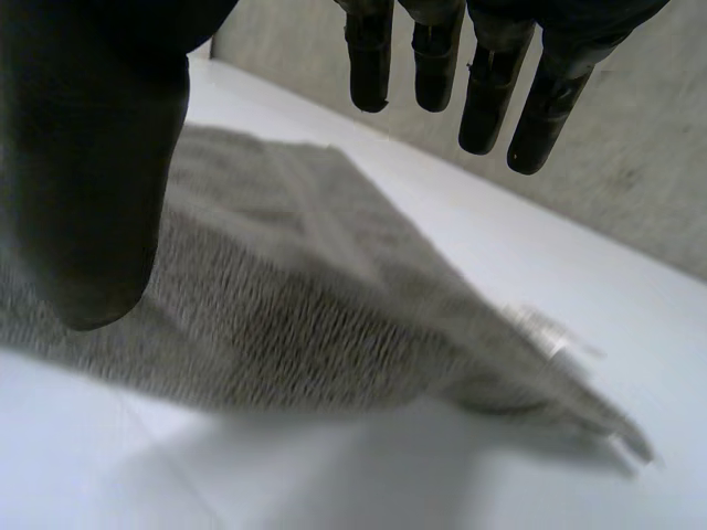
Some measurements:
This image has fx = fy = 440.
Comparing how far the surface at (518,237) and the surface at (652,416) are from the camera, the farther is the surface at (518,237).
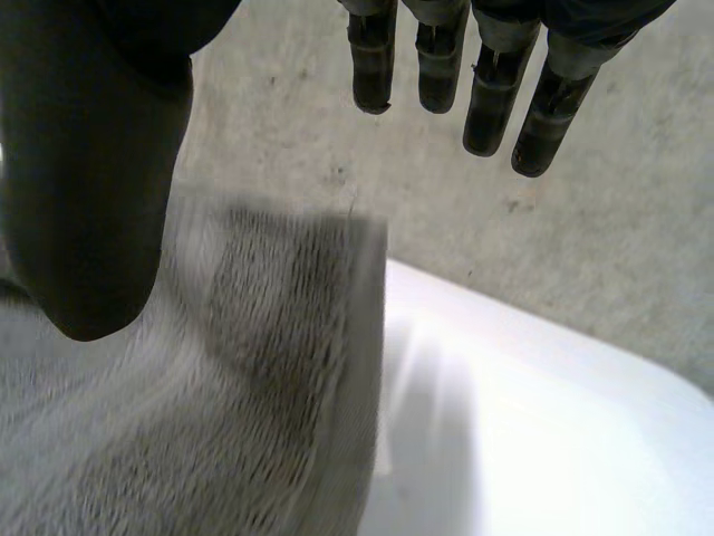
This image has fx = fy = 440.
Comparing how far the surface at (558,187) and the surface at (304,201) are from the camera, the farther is the surface at (304,201).
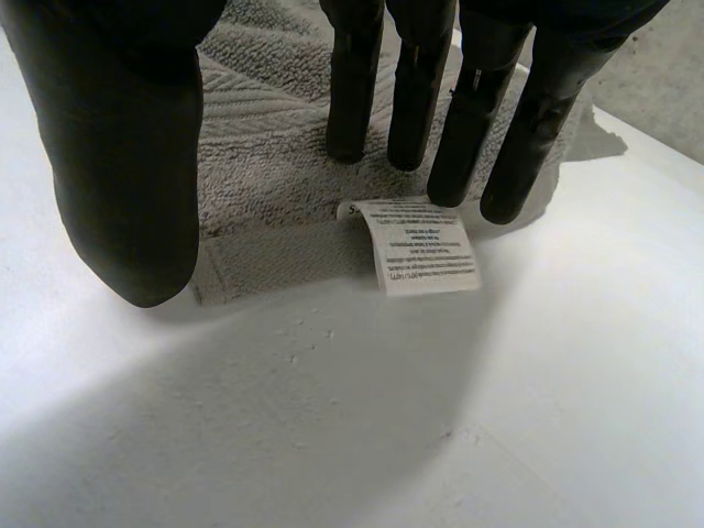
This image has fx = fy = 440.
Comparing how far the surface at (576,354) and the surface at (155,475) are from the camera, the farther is the surface at (576,354).
